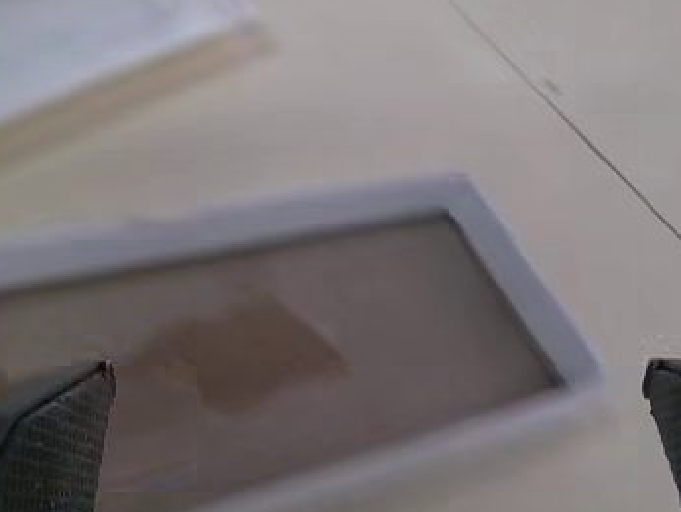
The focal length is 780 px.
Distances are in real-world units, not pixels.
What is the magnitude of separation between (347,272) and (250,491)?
90 millimetres

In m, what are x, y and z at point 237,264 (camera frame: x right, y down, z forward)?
(-0.034, 0.003, 0.253)

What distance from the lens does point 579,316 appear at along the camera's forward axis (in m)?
0.277

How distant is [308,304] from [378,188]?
6.6 centimetres

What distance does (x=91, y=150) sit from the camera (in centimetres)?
27.2

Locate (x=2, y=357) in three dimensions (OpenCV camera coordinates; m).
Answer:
(-0.093, 0.028, 0.208)

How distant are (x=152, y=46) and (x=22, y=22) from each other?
50mm

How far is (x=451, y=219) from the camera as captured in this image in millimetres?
293

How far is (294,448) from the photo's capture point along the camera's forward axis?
210 millimetres

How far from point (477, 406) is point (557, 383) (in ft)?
0.105

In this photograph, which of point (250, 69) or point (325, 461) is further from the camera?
point (250, 69)

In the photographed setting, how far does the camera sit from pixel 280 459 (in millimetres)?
206

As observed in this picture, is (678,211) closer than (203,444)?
No

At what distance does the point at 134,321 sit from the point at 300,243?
65mm

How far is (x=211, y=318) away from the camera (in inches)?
9.28

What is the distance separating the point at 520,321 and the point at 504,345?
0.042ft

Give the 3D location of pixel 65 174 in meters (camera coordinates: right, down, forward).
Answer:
(-0.093, -0.027, 0.262)

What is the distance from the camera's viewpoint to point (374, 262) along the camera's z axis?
269 mm

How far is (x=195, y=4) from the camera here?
34.4 cm

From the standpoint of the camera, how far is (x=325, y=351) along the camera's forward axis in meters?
0.238

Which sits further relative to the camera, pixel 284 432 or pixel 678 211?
pixel 678 211
